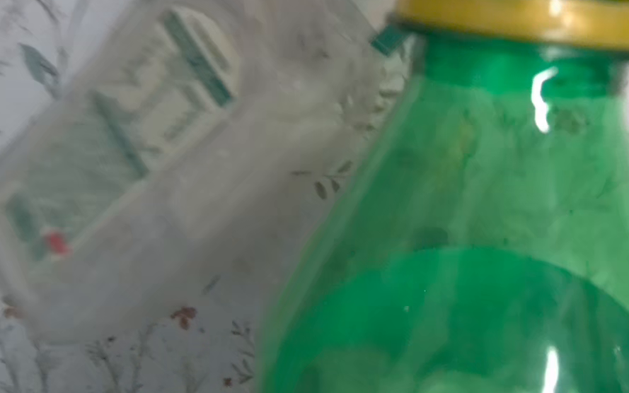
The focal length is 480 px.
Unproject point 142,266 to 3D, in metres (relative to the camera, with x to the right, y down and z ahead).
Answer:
(-0.043, 0.016, 0.150)

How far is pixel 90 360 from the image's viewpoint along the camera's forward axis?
0.25m

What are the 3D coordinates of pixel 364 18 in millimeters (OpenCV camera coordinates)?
(13, -45, 127)

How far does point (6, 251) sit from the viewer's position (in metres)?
0.16

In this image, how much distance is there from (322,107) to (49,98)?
16.0 centimetres

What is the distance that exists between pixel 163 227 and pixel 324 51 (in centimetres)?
6.0

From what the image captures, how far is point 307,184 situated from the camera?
0.614 feet

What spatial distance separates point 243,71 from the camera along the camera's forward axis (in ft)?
0.41

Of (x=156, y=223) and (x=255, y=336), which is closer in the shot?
(x=156, y=223)

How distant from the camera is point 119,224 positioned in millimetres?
142

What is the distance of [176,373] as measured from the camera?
231 millimetres

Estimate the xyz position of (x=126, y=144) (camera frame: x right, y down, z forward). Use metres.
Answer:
(-0.044, -0.013, 0.138)

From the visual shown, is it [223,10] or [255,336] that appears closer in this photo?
[223,10]

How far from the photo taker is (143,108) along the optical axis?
5.32 inches

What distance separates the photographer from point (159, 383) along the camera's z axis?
0.775 feet

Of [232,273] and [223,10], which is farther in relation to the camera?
[232,273]

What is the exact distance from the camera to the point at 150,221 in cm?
14.1

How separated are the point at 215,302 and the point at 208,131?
10.3 cm

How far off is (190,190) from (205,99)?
2.3 centimetres

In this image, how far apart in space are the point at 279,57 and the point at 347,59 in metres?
0.02

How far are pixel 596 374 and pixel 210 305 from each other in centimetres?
18.0
